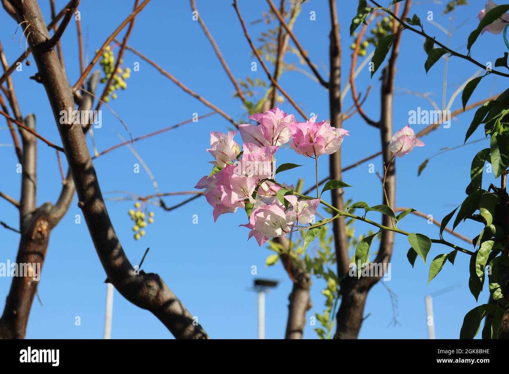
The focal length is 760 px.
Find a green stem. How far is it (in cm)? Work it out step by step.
Pixel: (376, 225)
Edge pixels: (274, 182), (473, 254)
Span in pixels = √((473 − 274)² + (254 − 182)²) = 212 px
Actual span ≈ 25.8 cm
Distance = focal length × actual span / span in pixels = 760 × 25.8 / 212 = 92.5 cm
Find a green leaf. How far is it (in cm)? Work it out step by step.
Pixel: (479, 268)
Edge pixels: (475, 299), (485, 241)
Span in pixels = √((485 − 475)² + (299 − 241)²) = 59 px
Actual span ≈ 7.3 cm
Distance = focal length × actual span / span in pixels = 760 × 7.3 / 59 = 94.0 cm
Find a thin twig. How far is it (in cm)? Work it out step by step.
Pixel: (150, 135)
Edge pixels: (92, 157), (216, 112)
Span in pixels = √((216 − 92)² + (157 − 112)²) = 132 px
Actual span ≈ 29.7 cm
Distance = focal length × actual span / span in pixels = 760 × 29.7 / 132 = 171.0 cm
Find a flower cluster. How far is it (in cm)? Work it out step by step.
Pixel: (258, 171)
Edge pixels: (205, 195), (408, 126)
Span in pixels = √((408 − 205)² + (195 − 126)²) = 214 px
Actual span ≈ 26.8 cm
Distance = focal length × actual span / span in pixels = 760 × 26.8 / 214 = 95.2 cm
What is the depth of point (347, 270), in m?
1.559
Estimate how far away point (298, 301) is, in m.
1.806
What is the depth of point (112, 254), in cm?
118.1
